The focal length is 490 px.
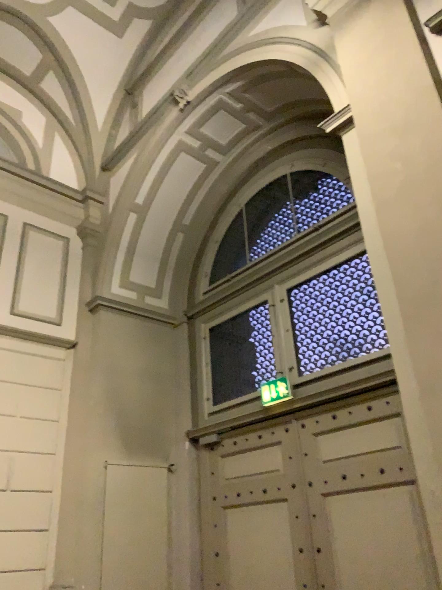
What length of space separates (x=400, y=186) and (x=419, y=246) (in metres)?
0.43

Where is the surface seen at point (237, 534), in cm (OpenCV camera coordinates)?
(17, 240, 482)

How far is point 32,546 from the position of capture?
187 inches

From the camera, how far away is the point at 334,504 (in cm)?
411

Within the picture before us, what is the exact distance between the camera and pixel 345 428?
4234mm

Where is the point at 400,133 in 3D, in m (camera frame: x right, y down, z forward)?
(1.09, -0.94, 2.97)

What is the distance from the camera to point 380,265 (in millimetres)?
2973

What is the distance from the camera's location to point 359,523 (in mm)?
3887

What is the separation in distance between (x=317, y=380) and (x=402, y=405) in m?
1.88

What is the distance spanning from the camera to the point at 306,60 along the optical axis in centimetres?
416

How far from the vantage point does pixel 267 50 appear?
15.0 ft

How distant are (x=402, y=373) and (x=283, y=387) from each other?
2168 mm

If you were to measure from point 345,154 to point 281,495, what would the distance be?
120 inches

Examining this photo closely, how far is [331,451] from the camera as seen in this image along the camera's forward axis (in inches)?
168

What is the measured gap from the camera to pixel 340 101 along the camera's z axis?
3.57 meters

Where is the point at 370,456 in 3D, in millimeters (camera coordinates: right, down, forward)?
(1219, 1352, 3980)
